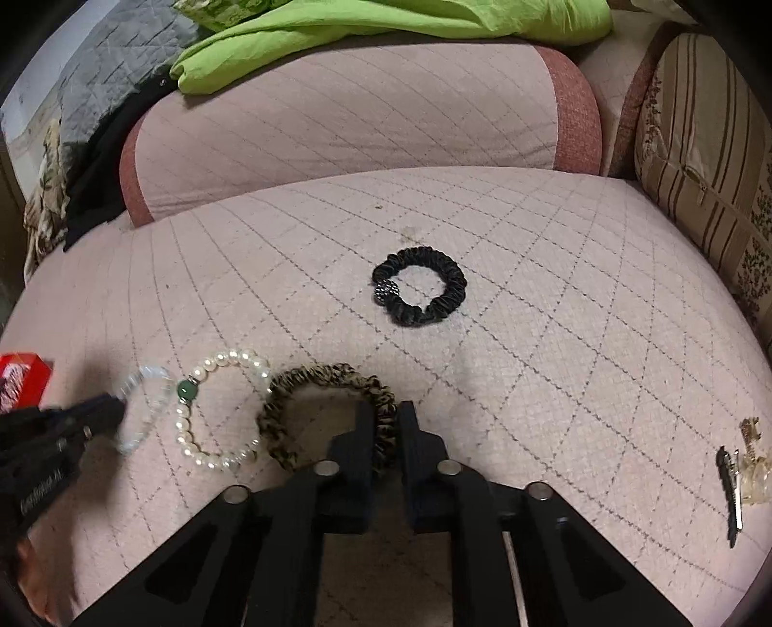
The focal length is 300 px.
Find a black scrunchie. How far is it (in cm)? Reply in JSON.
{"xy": [406, 314], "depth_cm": 15.1}
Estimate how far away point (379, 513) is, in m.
0.101
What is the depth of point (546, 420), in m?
0.113
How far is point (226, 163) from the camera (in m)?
0.313
